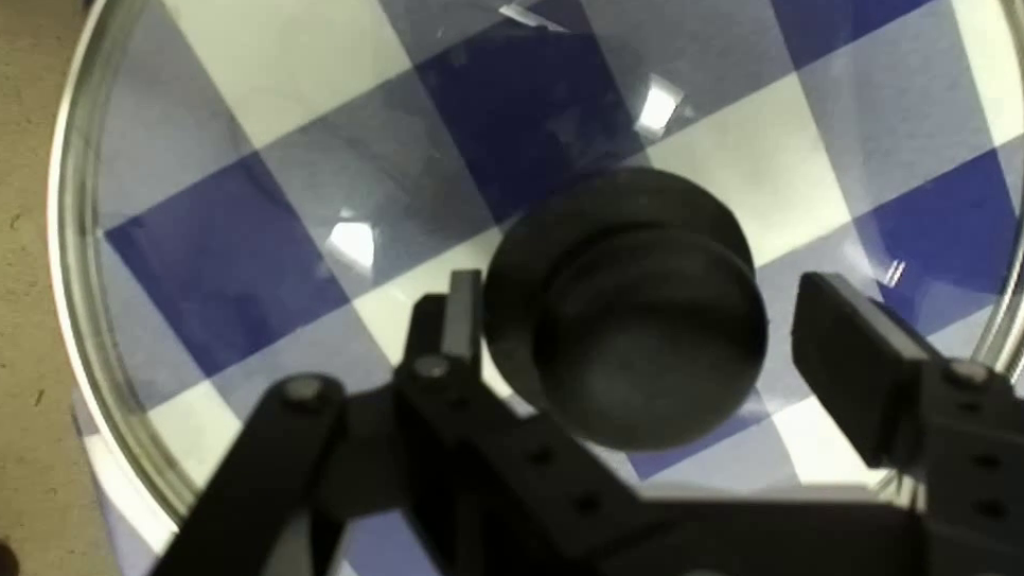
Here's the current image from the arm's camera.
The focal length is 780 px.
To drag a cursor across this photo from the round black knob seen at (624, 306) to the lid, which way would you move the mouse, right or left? left
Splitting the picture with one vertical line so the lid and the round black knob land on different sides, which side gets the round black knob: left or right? right
